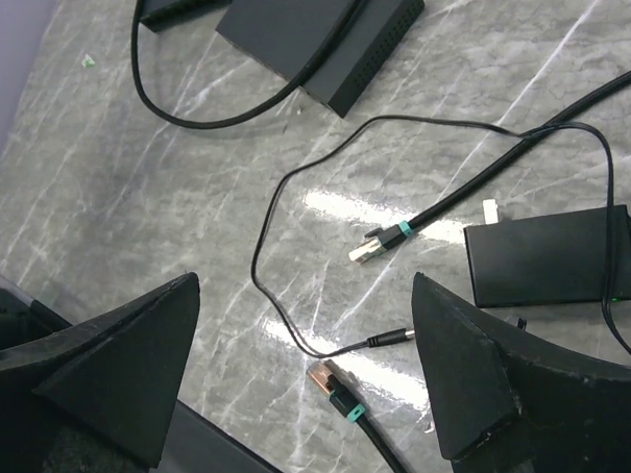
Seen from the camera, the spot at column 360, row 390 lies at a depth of 262 mm.
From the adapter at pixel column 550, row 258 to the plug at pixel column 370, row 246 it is 105 mm.
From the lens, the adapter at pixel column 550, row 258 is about 198 mm away.
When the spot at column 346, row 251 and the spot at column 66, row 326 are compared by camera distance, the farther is the spot at column 66, row 326.
